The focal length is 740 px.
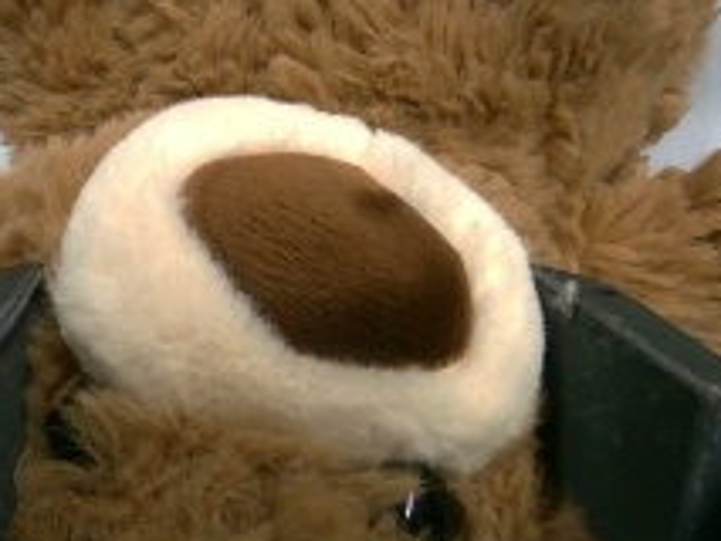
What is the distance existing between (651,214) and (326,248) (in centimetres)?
7.9

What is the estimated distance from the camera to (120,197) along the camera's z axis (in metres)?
0.09

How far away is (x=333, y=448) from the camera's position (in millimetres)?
89

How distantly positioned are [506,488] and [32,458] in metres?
0.06

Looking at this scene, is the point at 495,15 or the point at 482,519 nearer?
the point at 482,519

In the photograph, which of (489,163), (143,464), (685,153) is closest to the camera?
(143,464)

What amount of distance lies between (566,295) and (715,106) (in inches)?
7.18

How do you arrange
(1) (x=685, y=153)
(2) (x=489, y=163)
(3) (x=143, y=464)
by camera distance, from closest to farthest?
(3) (x=143, y=464)
(2) (x=489, y=163)
(1) (x=685, y=153)

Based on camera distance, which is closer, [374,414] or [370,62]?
[374,414]

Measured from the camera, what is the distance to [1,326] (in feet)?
0.26

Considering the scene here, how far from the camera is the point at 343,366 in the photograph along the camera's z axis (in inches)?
3.48

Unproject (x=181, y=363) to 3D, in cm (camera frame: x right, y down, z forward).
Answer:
(-2.1, 1.1, 8.6)

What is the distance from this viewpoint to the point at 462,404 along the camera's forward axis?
0.299 feet

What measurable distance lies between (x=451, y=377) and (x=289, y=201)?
0.095 ft

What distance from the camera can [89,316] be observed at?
0.286ft

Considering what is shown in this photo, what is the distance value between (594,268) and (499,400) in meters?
0.06

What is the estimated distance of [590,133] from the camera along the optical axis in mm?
156

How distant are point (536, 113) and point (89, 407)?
110mm

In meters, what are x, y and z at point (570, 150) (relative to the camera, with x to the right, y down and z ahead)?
(0.040, -0.023, 0.153)

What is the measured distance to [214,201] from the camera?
0.09m

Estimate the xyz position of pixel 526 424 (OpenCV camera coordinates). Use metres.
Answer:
(0.020, 0.019, 0.097)

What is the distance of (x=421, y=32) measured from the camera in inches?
6.07

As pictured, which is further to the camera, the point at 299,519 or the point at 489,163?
the point at 489,163
